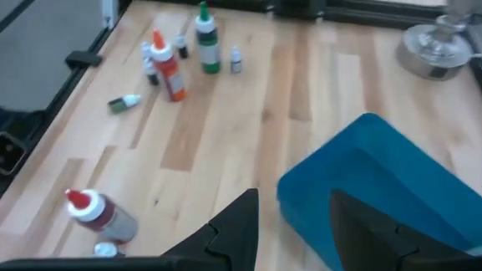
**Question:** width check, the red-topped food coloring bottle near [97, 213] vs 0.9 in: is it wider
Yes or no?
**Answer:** Yes.

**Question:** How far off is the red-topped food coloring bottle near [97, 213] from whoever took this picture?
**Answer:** 26.0 cm.

